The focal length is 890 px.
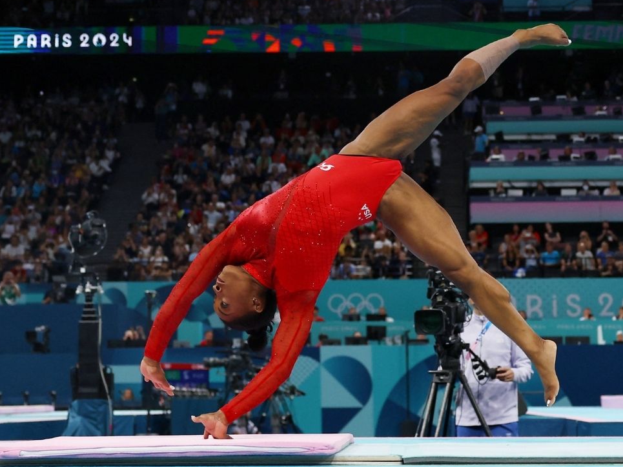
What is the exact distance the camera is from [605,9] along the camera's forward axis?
61.0ft

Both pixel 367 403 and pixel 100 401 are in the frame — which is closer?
pixel 100 401

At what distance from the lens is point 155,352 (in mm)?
3446

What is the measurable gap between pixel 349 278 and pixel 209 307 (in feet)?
7.07

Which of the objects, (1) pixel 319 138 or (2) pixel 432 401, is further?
(1) pixel 319 138

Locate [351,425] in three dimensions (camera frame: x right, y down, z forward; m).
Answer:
(0.40, 1.94, 9.06)

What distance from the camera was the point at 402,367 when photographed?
357 inches

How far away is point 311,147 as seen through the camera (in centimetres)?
1745

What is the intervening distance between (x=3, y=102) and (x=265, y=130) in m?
6.72

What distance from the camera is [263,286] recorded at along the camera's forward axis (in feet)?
10.5

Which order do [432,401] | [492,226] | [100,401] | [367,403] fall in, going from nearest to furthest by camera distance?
1. [432,401]
2. [100,401]
3. [367,403]
4. [492,226]

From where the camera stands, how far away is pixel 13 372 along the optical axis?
420 inches

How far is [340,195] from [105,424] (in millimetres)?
3983

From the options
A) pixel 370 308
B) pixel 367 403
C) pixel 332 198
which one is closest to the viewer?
pixel 332 198

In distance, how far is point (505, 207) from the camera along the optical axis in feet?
52.4

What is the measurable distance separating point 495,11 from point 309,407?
1252 cm

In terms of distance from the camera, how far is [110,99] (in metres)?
20.8

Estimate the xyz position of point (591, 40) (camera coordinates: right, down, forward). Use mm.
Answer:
(5733, -3967, 18381)

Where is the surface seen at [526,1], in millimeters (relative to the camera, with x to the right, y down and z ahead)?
(4544, -4907, 18906)

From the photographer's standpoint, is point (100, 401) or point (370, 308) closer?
point (100, 401)

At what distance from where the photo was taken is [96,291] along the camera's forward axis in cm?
710

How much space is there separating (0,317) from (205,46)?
29.4 feet

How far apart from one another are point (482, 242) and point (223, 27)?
306 inches
